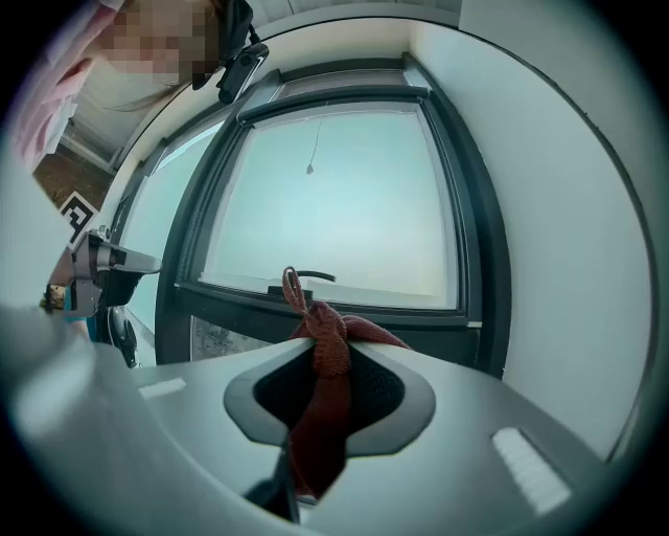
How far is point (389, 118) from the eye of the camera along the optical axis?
469 mm

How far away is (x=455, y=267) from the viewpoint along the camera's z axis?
304 mm

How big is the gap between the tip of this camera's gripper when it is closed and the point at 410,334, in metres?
0.236

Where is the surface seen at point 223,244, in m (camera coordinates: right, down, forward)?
(-0.387, -0.063, 0.486)

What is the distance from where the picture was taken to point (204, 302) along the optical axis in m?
0.373

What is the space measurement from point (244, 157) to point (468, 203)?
0.826 metres

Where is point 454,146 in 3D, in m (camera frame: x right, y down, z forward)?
(0.325, -0.315, 0.307)

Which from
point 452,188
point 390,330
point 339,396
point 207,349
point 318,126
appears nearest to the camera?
point 339,396

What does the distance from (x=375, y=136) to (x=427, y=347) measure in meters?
0.638

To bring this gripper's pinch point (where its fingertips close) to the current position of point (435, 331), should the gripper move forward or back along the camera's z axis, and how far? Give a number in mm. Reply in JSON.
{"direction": "forward", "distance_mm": 151}

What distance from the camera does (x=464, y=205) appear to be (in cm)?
27.9

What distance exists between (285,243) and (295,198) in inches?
5.80

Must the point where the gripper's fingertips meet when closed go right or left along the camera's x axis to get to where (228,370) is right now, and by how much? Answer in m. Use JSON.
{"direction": "left", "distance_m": 0.036}

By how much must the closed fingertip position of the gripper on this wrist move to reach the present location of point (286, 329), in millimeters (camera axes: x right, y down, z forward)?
(-93, 89, 208)

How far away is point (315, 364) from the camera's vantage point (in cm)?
8.3

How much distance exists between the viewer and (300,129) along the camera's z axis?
0.539 m

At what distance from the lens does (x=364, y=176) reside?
433mm

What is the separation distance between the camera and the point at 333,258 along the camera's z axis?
1.306 ft

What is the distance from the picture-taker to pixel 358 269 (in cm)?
38.1

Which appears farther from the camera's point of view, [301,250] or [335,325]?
[301,250]

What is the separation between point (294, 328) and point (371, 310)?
16.4 cm

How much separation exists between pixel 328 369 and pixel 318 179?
0.499m

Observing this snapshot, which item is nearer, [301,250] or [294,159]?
[301,250]

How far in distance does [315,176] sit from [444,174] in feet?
1.242

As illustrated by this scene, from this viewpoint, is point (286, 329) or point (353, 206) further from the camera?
point (353, 206)

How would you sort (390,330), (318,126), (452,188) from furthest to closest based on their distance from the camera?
(318,126) > (452,188) > (390,330)

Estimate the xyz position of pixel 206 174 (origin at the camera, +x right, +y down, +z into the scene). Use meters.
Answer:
(-0.497, -0.344, 0.469)
